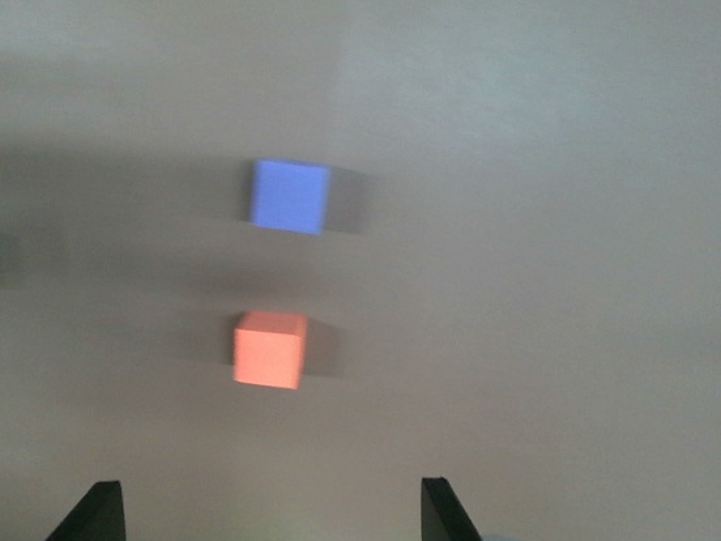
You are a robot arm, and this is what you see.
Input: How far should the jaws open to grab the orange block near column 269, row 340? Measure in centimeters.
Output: 7.0cm
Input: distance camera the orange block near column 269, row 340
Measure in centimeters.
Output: 51.2cm
